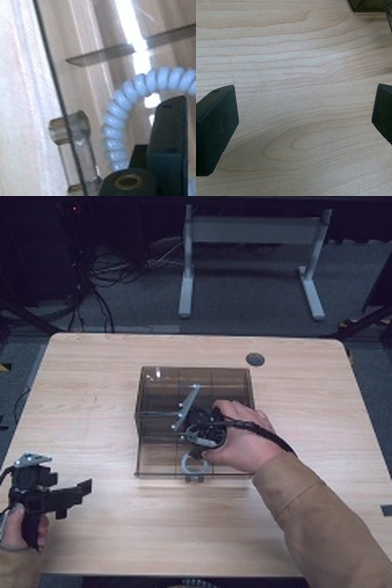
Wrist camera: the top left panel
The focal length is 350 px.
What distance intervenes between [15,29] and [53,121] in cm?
6.3

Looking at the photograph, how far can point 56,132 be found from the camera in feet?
0.429

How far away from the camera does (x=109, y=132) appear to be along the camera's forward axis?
121mm

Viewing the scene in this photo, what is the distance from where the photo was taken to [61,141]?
131 mm

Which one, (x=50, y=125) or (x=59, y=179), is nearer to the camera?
(x=50, y=125)

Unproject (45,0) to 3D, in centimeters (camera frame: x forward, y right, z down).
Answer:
(17.3, -2.3, -4.5)

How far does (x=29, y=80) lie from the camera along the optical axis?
173 millimetres

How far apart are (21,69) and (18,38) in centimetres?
1.4

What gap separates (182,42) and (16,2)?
0.079 meters

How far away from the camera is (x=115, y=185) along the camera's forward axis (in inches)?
2.74

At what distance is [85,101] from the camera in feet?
0.551

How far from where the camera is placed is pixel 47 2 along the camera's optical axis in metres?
0.173

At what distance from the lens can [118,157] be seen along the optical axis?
12.2 centimetres

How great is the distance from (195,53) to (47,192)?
0.094m

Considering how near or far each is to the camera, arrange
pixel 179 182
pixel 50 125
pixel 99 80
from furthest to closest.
pixel 99 80 > pixel 50 125 > pixel 179 182

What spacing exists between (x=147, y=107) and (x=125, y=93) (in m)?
0.046

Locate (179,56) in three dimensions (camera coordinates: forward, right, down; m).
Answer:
(0.160, 0.038, -0.020)

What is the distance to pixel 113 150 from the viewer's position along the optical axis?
0.122 meters

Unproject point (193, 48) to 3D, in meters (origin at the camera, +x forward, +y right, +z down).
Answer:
(0.159, 0.045, -0.023)

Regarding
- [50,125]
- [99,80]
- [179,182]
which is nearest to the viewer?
[179,182]
